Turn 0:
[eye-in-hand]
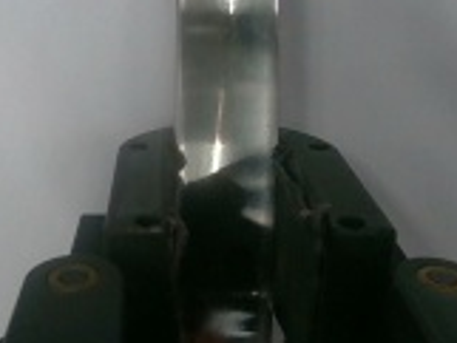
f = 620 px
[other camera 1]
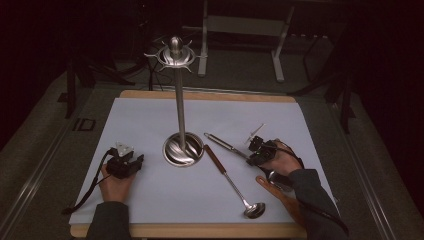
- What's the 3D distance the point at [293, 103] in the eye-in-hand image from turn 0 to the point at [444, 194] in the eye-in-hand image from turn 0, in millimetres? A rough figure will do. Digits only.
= 33
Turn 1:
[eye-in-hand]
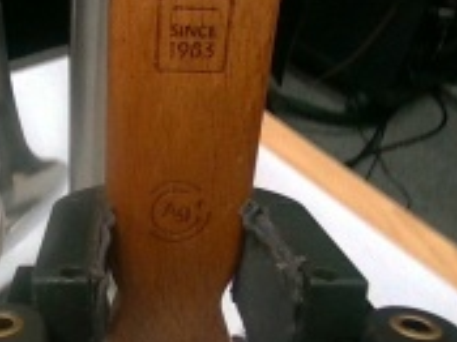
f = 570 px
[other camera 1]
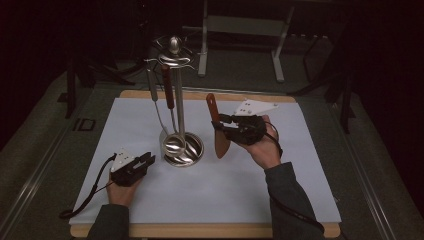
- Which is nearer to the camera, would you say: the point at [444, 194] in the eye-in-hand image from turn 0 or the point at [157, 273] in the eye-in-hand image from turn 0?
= point at [157, 273] in the eye-in-hand image from turn 0
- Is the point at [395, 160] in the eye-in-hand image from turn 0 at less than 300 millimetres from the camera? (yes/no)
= Yes.
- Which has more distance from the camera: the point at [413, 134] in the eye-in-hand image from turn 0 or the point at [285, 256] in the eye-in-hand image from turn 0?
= point at [413, 134] in the eye-in-hand image from turn 0
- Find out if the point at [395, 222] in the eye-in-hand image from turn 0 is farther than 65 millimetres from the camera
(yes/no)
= Yes.
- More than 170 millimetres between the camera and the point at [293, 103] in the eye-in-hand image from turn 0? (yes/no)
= No.
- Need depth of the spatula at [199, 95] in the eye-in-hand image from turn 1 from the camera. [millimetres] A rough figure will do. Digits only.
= 87
